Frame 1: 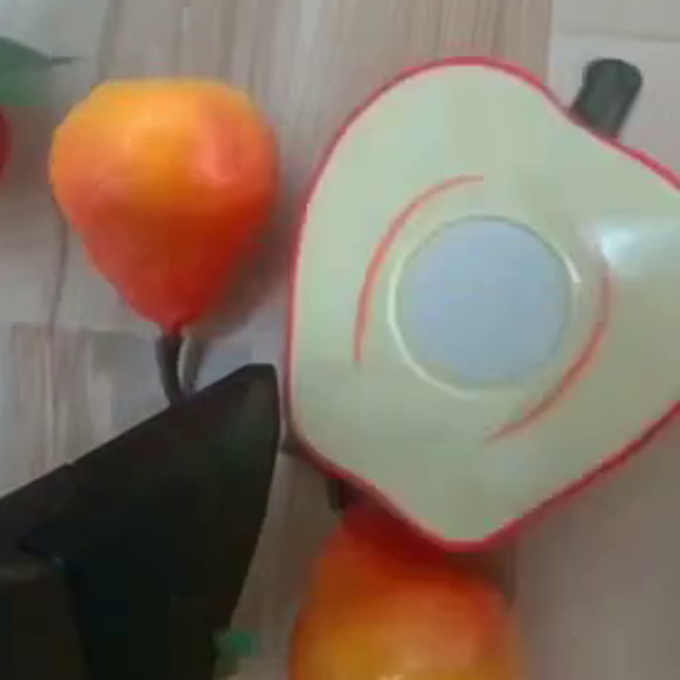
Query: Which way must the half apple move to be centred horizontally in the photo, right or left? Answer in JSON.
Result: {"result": "left"}
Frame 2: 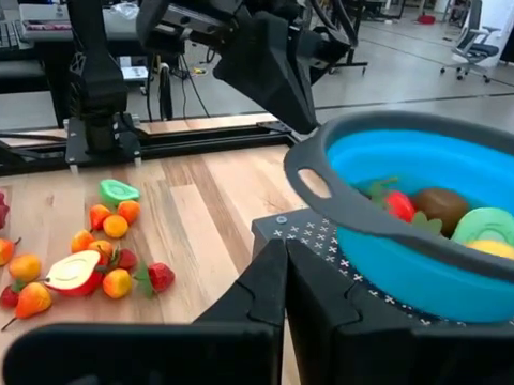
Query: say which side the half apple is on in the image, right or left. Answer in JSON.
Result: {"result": "left"}
